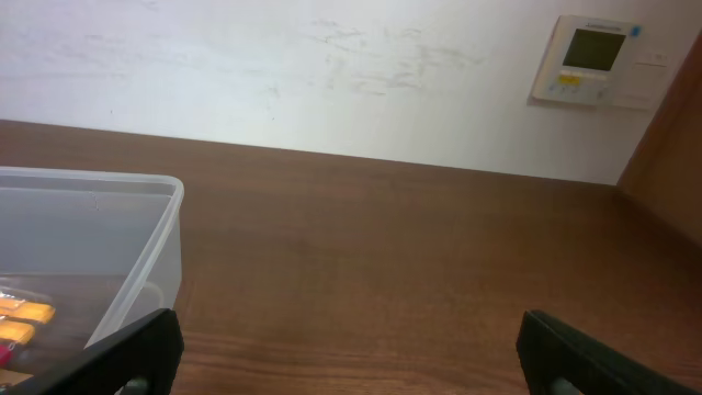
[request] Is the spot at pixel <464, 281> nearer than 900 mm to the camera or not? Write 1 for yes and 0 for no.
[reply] 1
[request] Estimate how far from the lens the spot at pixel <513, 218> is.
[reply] 514 mm.
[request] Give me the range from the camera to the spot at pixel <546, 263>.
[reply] 427 mm.
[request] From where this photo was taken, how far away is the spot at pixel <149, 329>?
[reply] 82 mm.
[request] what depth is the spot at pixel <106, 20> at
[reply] 520 mm.
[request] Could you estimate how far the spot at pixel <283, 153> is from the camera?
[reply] 608 mm.
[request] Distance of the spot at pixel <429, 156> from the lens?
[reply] 638 mm.
